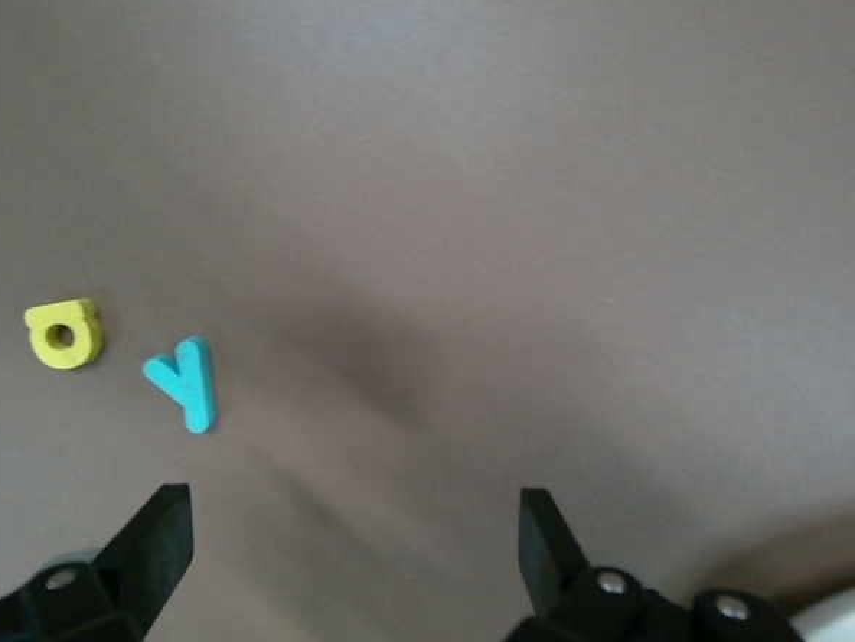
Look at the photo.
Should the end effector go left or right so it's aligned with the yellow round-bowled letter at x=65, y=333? Left
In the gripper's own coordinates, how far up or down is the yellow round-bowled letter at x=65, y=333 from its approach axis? Up by 4.0 centimeters
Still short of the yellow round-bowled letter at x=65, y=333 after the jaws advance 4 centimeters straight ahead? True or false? True
